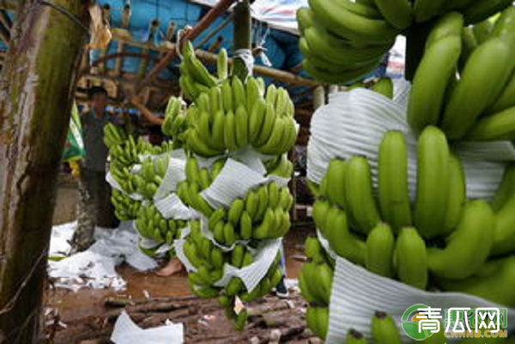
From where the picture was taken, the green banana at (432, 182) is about 0.525 m away.
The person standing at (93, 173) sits 3.814 m from the camera.
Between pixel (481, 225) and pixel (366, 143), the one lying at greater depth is pixel (366, 143).
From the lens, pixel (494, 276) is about 0.533 m away.
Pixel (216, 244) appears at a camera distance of 1.223 m.
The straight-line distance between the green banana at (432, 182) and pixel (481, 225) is 0.085 m.
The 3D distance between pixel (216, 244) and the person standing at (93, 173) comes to 3.052 m.
